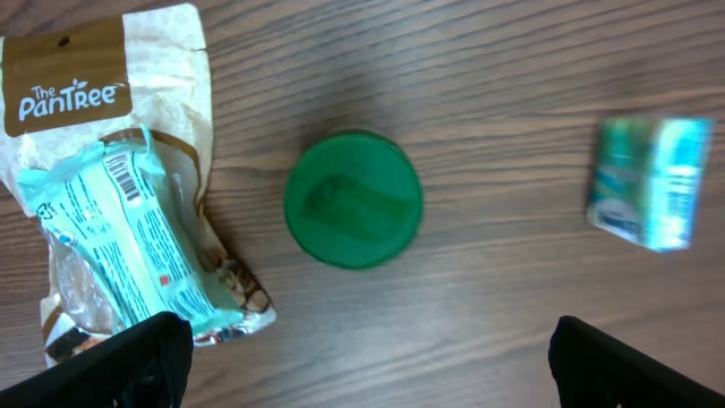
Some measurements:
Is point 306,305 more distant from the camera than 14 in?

Nope

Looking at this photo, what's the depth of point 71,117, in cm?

Point 71,117 sits about 20.2 cm away.

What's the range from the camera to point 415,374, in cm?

Approximately 29.5 cm.

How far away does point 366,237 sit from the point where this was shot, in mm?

Its depth is about 173 mm.

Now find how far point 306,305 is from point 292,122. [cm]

roughly 13.4 cm

